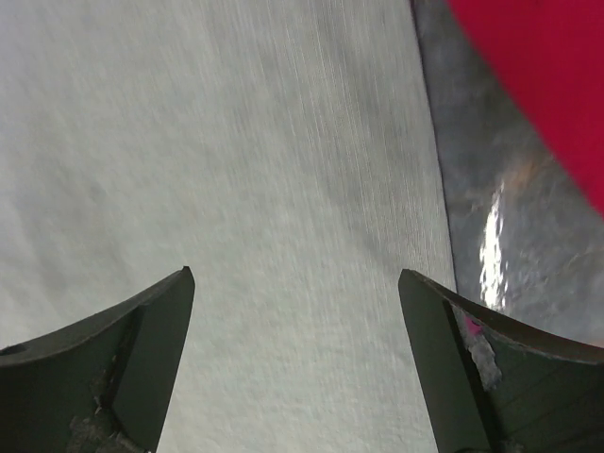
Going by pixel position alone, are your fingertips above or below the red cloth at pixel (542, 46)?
The fingertips appear below the red cloth at pixel (542, 46) in the photo.

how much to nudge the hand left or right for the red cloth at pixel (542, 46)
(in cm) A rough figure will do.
Best guess: 10 cm right.

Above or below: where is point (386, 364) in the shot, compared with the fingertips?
Point (386, 364) appears below the fingertips in the shot.

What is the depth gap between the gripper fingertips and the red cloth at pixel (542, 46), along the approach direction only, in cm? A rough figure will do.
Looks like 7 cm.

